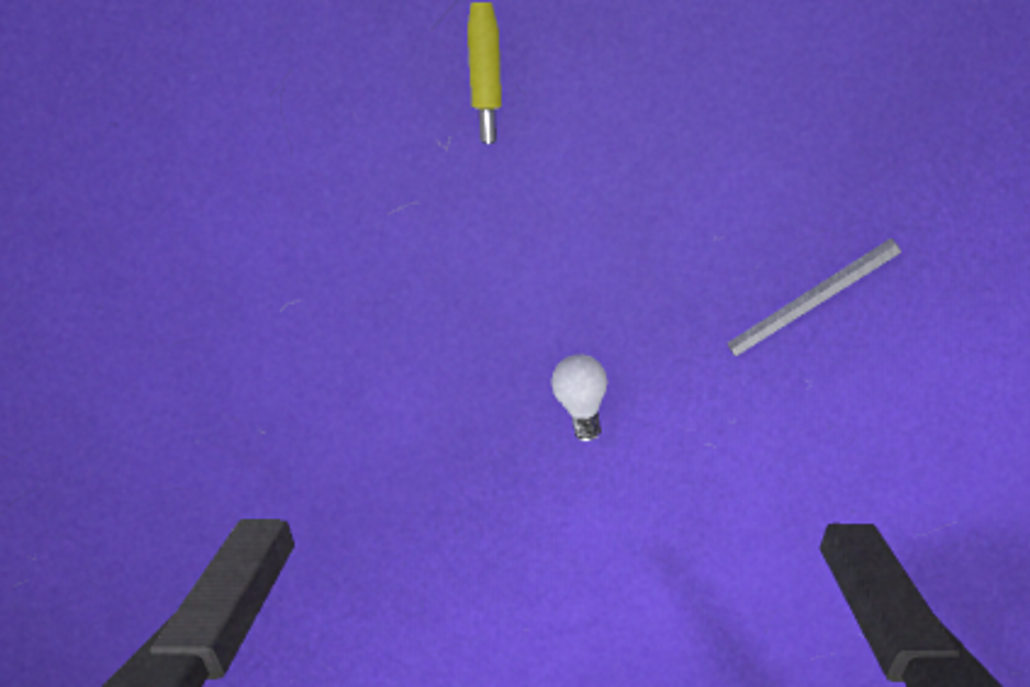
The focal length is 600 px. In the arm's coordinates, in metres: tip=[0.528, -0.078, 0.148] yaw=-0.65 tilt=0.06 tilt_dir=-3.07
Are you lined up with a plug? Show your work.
Plug: pixel (485, 66)
Spot straight below the gripper: (576, 268)
Offset right in the picture ≈ -0.029 m
Offset up in the picture ≈ 0.067 m
Picture right, in the arm's axes = (cos(yaw), sin(yaw)) = (cos(-0.65), sin(-0.65)) = (0.796, -0.605)
Picture up, in the arm's axes = (-sin(yaw), cos(yaw)) = (0.605, 0.796)
Move = offset right × picture right + offset up × picture up = -0.029 × (0.796, -0.605) + 0.067 × (0.605, 0.796) = (0.017, 0.071) m
New position = tip + move = (0.528, -0.078) + (0.017, 0.071) = (0.545, -0.007) m
Distance to move = √(0.017² + 0.071²) = 0.073 m
Lined up (within 0.02 m)? 0.073 ≥ 0.02, so no
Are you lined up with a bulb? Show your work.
Bulb: pixel (580, 393)
Spot straight below the gripper: (576, 268)
Offset right in the picture ≈ 0.003 m
Offset up in the picture ≈ -0.043 m
Picture right, in the arm's axes = (cos(yaw), sin(yaw)) = (cos(-0.65), sin(-0.65)) = (0.796, -0.605)
Picture up, in the arm's axes = (-sin(yaw), cos(yaw)) = (0.605, 0.796)
Move = offset right × picture right + offset up × picture up = 0.003 × (0.796, -0.605) + (-0.043) × (0.605, 0.796) = (-0.024, -0.036) m
New position = tip + move = (0.528, -0.078) + (-0.024, -0.036) = (0.504, -0.114) m
Distance to move = √((-0.024)² + (-0.036)²) = 0.043 m
Lined up (within 0.02 m)? 0.043 ≥ 0.02, so no
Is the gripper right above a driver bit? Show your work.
Driver bit: pixel (814, 295)
Spot straight below the gripper: (576, 268)
Offset right in the picture ≈ 0.091 m
Offset up in the picture ≈ -0.007 m
Picture right, in the arm's axes = (cos(yaw), sin(yaw)) = (cos(-0.65), sin(-0.65)) = (0.796, -0.605)
Picture up, in the arm's axes = (-sin(yaw), cos(yaw)) = (0.605, 0.796)
Move = offset right × picture right + offset up × picture up = 0.091 × (0.796, -0.605) + (-0.007) × (0.605, 0.796) = (0.068, -0.061) m
New position = tip + move = (0.528, -0.078) + (0.068, -0.061) = (0.596, -0.139) m
Distance to move = √(0.068² + (-0.061)²) = 0.091 m
Lined up (within 0.02 m)? 0.091 ≥ 0.02, so no
